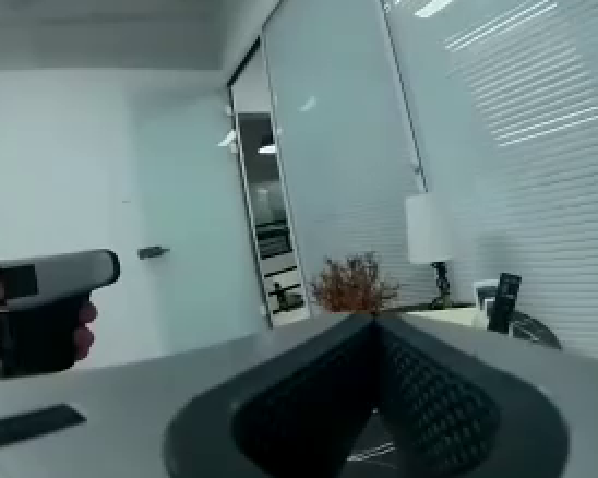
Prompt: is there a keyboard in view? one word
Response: No

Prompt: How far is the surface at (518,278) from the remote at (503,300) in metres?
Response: 0.06

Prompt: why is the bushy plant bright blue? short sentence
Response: The bushy plant isn't blue, it's reddish-brown.

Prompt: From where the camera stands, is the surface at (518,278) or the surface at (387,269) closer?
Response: surface at (518,278)

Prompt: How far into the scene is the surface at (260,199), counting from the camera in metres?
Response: 2.94

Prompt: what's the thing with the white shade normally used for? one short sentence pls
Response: It's a lamp, used to light up a room.

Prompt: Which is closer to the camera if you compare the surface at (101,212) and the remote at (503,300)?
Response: remote at (503,300)

